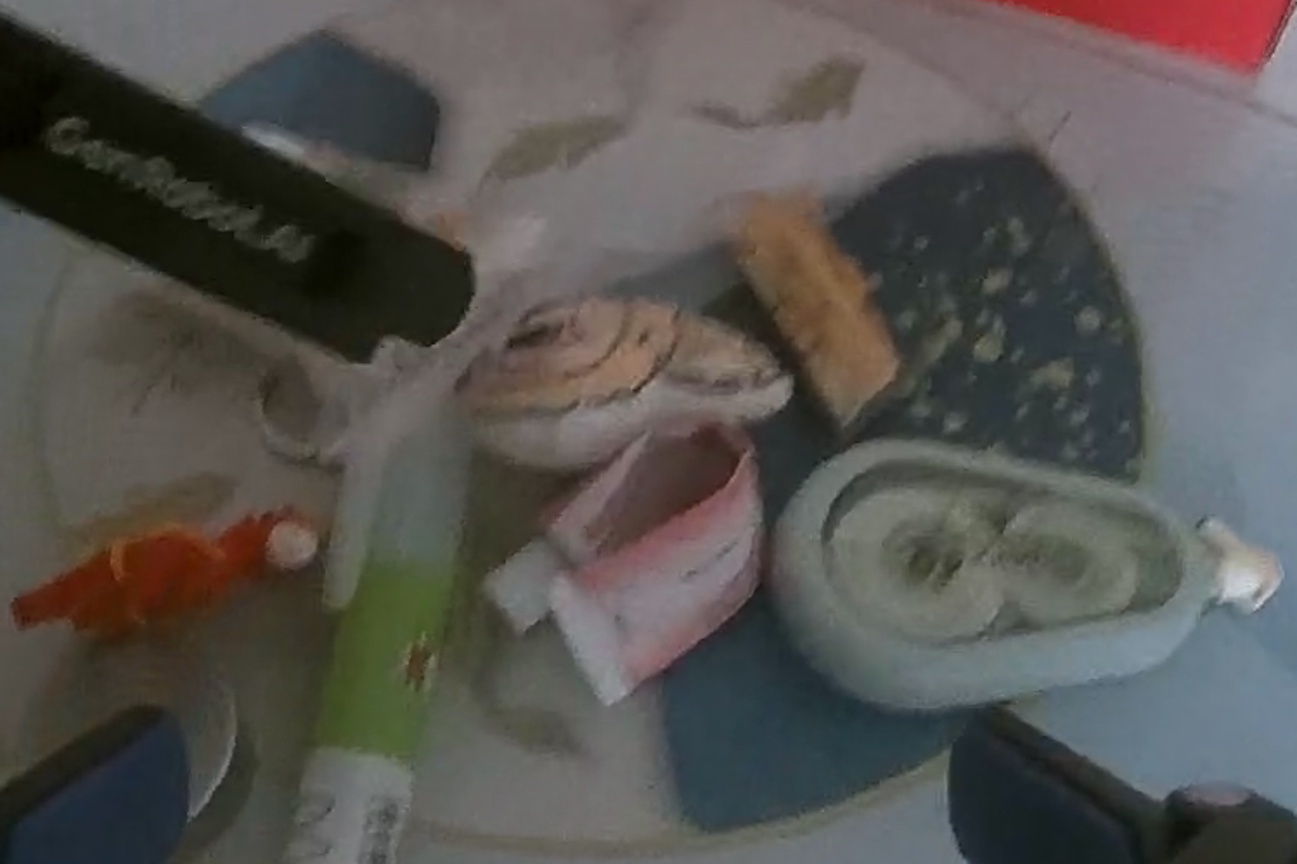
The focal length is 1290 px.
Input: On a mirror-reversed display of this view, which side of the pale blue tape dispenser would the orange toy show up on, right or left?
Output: right
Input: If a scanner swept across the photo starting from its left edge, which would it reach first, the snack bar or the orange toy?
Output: the orange toy
